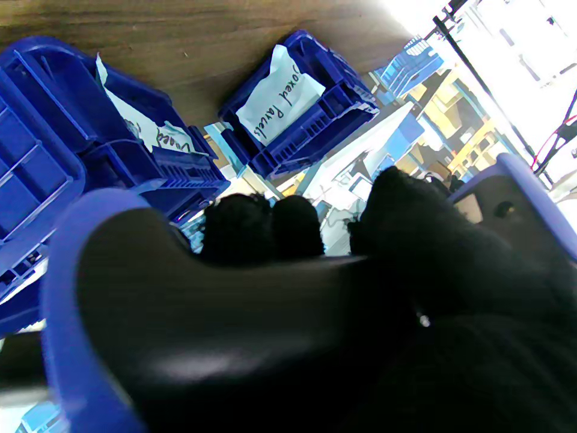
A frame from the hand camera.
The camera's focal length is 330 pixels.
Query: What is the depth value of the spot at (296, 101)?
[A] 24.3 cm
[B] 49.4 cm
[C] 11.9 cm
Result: [B]
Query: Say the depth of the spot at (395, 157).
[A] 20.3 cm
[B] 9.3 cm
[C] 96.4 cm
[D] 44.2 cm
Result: [C]
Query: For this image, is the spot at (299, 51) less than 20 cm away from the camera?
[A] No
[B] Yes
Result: [A]
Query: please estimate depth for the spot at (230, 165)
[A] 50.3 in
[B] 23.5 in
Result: [B]
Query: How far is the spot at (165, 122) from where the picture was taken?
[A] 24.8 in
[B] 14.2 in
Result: [B]
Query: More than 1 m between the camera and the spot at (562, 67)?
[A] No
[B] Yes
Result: [B]
